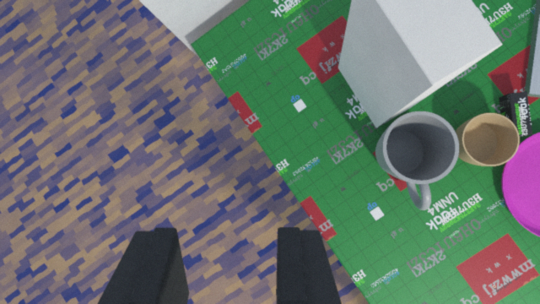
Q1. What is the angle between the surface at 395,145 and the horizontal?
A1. 0 degrees

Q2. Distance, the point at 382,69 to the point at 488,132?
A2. 9 in

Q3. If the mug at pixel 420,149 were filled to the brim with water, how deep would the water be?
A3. 4 in

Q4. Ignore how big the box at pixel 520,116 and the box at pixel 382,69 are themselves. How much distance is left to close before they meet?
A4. 4 in

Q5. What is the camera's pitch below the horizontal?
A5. 82 degrees

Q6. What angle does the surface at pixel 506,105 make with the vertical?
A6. 1 degree

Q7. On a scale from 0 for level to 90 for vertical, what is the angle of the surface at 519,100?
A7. 0 degrees

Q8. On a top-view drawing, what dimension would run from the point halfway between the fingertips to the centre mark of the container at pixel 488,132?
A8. 9 in

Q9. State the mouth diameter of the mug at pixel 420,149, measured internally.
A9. 3 in

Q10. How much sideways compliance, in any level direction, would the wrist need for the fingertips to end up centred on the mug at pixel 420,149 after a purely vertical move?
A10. 5 in

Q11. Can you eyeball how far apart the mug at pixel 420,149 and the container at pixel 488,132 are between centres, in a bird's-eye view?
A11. 4 in

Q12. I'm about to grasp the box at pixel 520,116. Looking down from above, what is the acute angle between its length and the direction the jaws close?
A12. 85 degrees

